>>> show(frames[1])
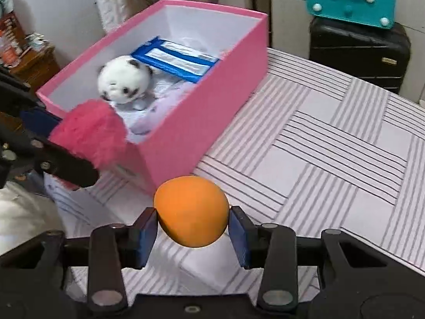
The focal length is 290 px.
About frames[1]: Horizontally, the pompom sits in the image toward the left.
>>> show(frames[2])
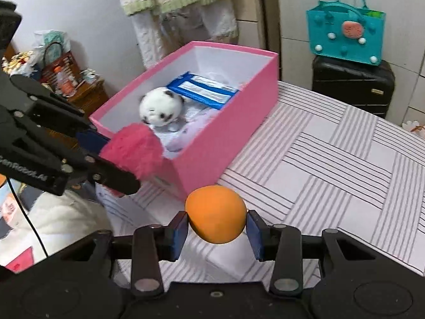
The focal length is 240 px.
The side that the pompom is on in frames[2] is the left.
